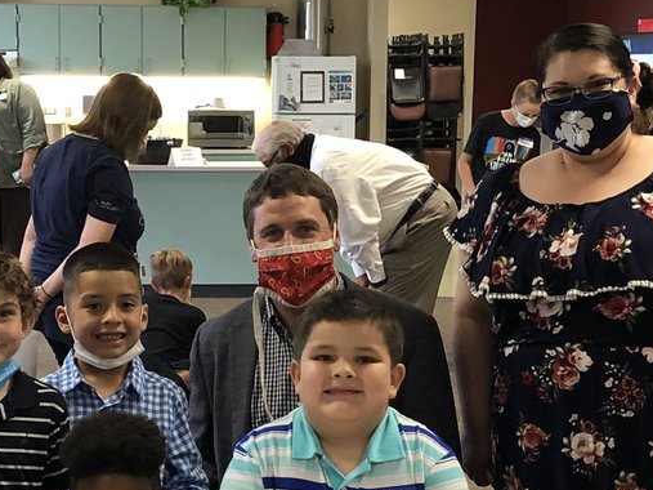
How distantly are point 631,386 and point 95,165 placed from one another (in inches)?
90.4

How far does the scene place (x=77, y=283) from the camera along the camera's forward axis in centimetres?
238

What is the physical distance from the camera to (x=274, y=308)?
2.44 metres

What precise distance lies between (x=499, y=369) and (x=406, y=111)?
11.2m

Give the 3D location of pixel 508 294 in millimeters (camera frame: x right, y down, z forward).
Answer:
(306, 85, 2242)

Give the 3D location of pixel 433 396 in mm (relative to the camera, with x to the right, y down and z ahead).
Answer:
(195, 276, 2403)

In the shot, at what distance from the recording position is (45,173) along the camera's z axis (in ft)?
13.7

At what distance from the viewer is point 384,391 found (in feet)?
6.16

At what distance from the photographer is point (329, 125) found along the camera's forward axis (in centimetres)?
1179

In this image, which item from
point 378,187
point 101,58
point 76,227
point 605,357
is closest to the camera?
point 605,357

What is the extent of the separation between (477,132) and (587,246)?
7.61 metres

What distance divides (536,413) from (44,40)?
10.8 metres

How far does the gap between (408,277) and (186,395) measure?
263cm

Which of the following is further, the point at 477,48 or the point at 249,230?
the point at 477,48

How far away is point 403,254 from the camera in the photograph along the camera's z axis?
526 centimetres

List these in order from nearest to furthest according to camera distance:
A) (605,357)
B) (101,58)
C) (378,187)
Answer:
(605,357)
(378,187)
(101,58)

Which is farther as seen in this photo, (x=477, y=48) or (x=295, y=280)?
(x=477, y=48)

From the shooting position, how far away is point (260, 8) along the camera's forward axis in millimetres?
12345

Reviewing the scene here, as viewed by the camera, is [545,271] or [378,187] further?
[378,187]

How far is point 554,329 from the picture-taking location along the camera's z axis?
7.26ft

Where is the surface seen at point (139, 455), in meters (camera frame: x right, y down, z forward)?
(-0.28, 0.32, 1.97)

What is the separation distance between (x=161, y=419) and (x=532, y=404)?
65cm

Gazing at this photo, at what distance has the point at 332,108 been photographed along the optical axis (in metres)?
11.8
